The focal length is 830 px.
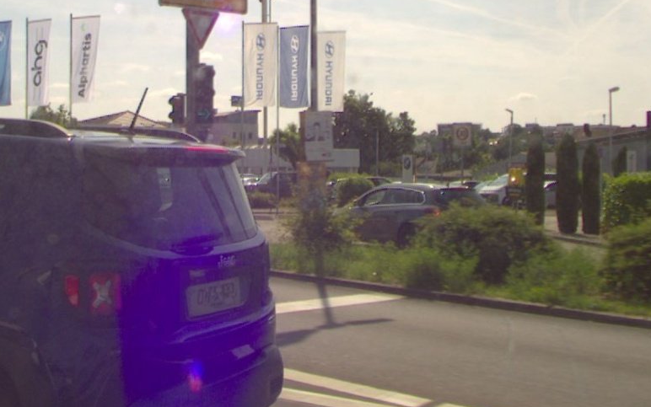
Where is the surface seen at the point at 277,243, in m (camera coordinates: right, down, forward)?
(-0.20, 0.16, 3.42)

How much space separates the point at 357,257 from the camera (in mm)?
13520

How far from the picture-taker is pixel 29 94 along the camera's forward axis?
34.6m

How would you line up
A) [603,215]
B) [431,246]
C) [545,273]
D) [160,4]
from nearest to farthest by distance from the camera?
[545,273], [431,246], [160,4], [603,215]

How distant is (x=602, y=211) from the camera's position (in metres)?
26.7

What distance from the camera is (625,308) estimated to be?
953 centimetres

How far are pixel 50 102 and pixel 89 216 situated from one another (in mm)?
33094

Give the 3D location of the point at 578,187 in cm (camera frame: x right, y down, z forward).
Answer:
(713, -50, 2526)

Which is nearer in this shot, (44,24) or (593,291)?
(593,291)

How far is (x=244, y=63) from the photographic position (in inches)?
1447

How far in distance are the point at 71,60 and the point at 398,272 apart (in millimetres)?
26440

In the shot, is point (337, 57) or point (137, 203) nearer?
point (137, 203)

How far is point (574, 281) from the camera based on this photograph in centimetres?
975

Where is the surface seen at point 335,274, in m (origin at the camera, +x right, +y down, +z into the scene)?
(0.09, 0.95, 11.97)

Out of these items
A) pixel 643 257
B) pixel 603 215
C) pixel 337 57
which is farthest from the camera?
pixel 337 57

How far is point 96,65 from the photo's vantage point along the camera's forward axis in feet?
110

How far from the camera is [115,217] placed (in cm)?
299

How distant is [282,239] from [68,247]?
86 cm

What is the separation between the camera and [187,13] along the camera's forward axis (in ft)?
51.3

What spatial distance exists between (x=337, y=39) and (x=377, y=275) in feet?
91.5

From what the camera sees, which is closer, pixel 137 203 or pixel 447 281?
pixel 137 203

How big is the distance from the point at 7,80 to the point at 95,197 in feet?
113

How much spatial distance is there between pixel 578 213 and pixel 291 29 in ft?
55.4
